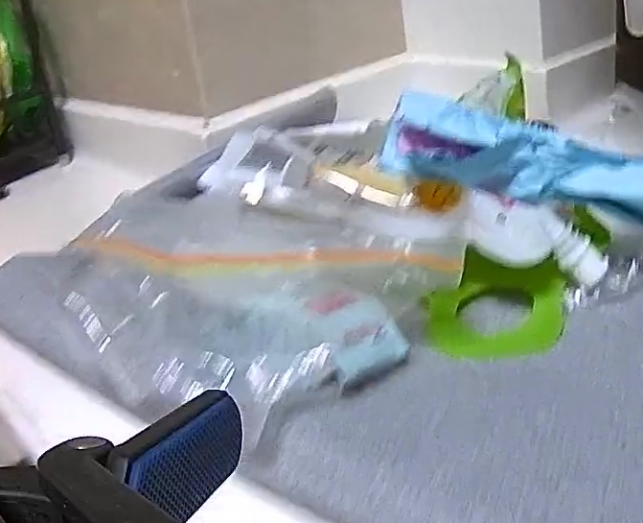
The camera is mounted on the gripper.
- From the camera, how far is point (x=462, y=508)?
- 21.7 centimeters
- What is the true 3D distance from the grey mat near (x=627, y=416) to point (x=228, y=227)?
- 18.9 centimeters
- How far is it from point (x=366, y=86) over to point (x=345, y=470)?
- 40.3 centimeters
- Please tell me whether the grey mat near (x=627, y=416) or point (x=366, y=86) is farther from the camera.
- point (x=366, y=86)
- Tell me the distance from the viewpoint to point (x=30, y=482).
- 9.0 centimeters
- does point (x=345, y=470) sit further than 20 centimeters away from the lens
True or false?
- true
